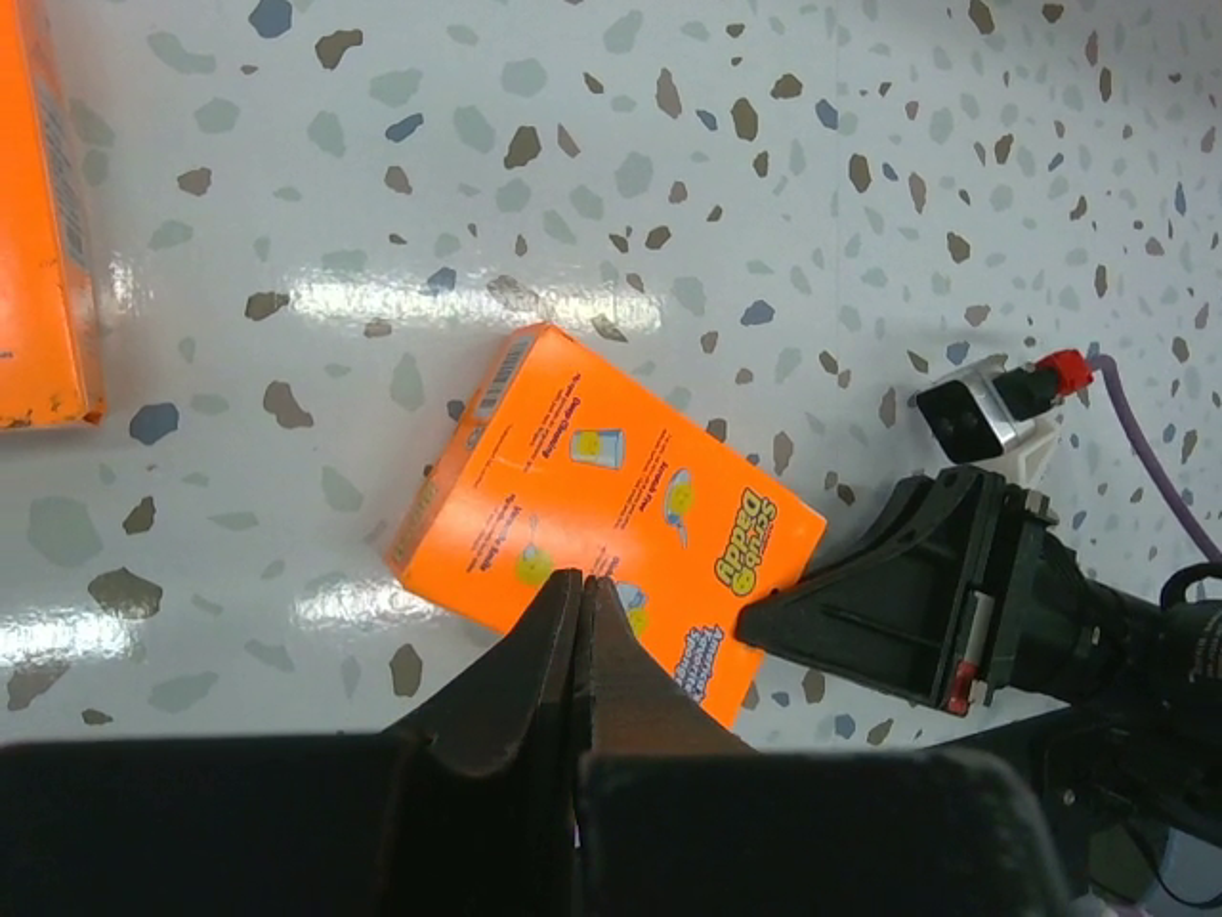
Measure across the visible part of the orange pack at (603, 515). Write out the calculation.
True span ≈ 14.0 cm
Edges: (450, 443), (766, 593)
Span in the image = √((766 - 450)² + (593 - 443)²) = 350 px
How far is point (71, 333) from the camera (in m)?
0.198
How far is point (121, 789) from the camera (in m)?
0.032
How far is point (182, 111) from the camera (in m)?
0.244
